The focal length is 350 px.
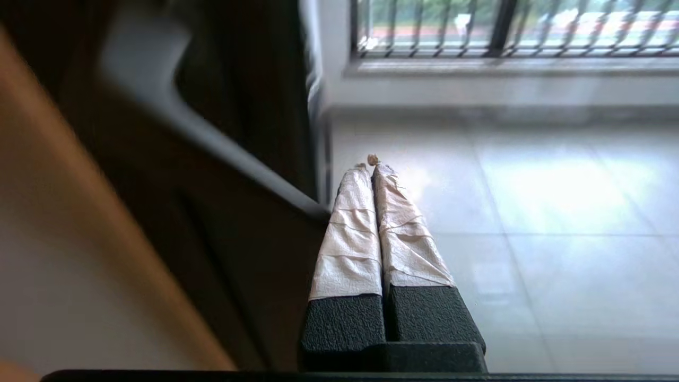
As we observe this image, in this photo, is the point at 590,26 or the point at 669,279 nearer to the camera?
the point at 669,279

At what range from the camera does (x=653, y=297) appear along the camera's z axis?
119.7cm

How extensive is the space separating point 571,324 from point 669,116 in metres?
1.561

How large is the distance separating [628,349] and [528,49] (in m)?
1.426

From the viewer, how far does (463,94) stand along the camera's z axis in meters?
1.771

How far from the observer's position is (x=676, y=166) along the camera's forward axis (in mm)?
1619

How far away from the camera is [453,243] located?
1.365 metres

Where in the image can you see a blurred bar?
(223,143)

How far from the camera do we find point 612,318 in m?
1.147

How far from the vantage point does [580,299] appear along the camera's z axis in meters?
1.193

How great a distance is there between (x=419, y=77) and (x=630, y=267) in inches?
47.45

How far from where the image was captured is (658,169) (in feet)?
5.323

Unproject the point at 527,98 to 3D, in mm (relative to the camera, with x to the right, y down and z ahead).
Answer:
(975, -502, 1770)

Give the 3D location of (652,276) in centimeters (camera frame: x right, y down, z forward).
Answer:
(115.3, 30.1, 125.0)

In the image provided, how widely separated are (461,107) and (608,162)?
76.0 cm

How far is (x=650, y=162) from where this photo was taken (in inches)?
65.31
